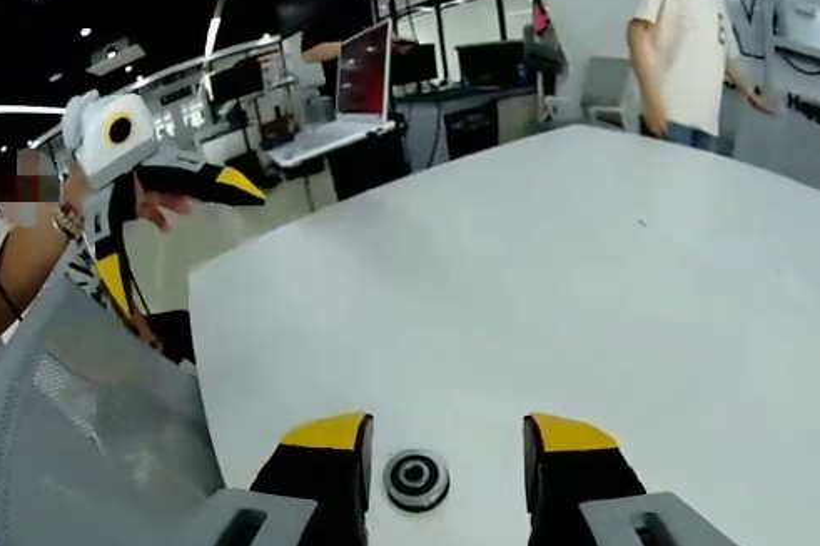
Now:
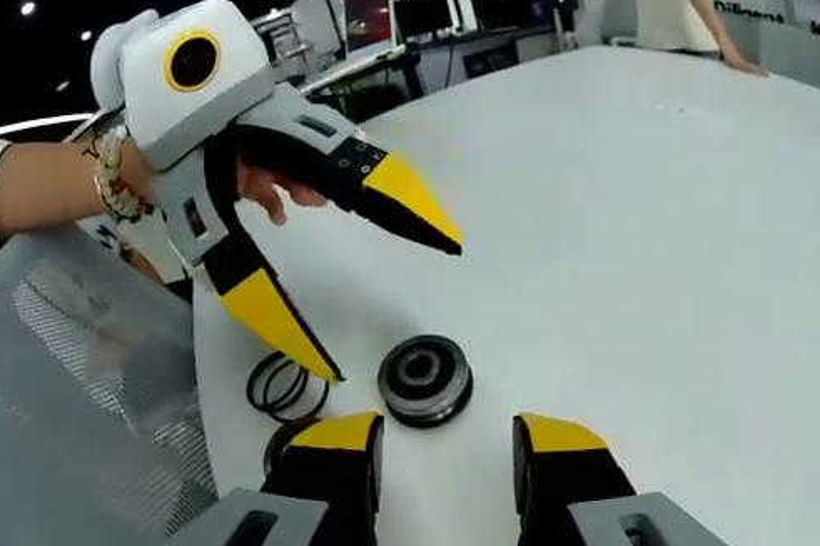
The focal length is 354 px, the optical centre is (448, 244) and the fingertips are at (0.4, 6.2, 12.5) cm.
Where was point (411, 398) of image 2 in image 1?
[408, 493]
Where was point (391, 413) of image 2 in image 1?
[391, 499]
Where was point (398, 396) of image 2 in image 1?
[397, 490]
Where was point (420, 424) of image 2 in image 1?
[412, 508]
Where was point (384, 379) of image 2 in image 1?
[388, 477]
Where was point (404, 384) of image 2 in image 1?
[403, 484]
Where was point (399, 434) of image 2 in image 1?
[397, 515]
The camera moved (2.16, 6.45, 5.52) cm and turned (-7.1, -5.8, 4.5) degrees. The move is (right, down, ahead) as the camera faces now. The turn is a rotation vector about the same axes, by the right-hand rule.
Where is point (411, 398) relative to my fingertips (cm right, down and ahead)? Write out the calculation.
In image 1: (408, 493)
Lens distortion: large, but it mostly cancels out here
With the camera's turn undone = (408, 493) rotated by (7.1, 5.8, -4.5) degrees = (462, 433)
Parallax in x = 462 − 411 = 51 px
Pixels from centre = 462 − 448 = 14 px
Depth = (focal length × move right − pixels from centre × move ahead) / parallax = (354 × 2.16 − 14 × 5.52) / 51 = (764.64 − 77.28) / 51 = 687.36 / 51 = 13.5 cm
Right of the camera ≈ -1.5 cm
Down from the camera ≈ 6.3 cm
From the fingertips = (right, down, depth) − fingertips = (-1.5, 6.3, 13.5) − (0.4, 6.2, 12.5) = (-1.9, 0.1, 1.0) cm
Would the fingertips close on that exact spot? maybe
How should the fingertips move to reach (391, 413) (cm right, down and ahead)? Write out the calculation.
In image 1: (391, 499)
Lens distortion: too large to triangulate
Depth ≈ 14.7 cm
Right of the camera ≈ -2.6 cm
Down from the camera ≈ 7.7 cm
From the fingertips = (right, down, depth) − fingertips = (-2.6, 7.7, 14.7) − (0.4, 6.2, 12.5) = (-3.0, 1.5, 2.2) cm
Would the fingertips close on that exact spot? no
